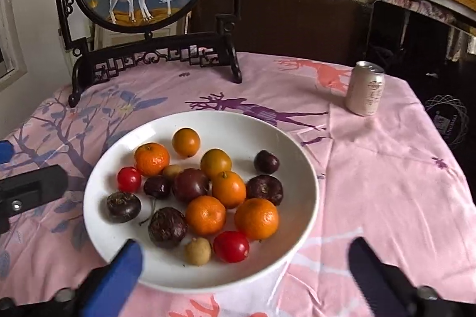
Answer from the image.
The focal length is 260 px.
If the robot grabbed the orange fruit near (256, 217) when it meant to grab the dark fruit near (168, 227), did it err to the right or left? right
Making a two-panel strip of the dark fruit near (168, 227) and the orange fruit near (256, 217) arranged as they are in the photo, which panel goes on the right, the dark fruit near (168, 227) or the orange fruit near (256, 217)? the orange fruit
